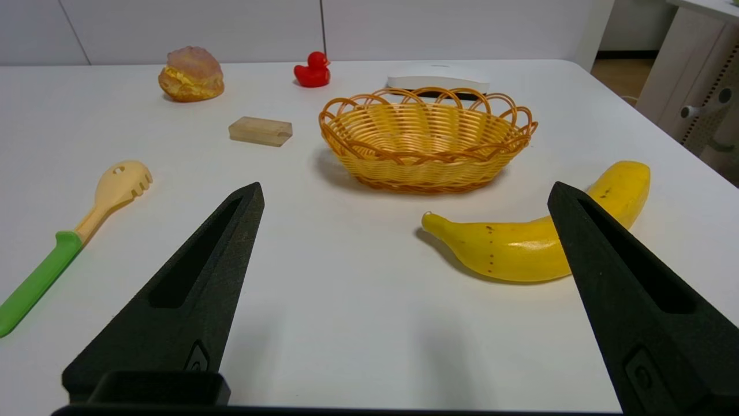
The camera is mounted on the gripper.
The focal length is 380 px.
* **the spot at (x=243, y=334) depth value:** 8.5 in
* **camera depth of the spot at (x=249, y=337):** 8.5 in
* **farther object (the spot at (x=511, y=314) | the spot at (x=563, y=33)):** the spot at (x=563, y=33)
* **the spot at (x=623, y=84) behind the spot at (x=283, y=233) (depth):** 80.9 in
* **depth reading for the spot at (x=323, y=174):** 13.9 in
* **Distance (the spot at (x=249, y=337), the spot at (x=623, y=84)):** 111.4 in
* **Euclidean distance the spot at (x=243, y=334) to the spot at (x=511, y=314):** 6.2 in
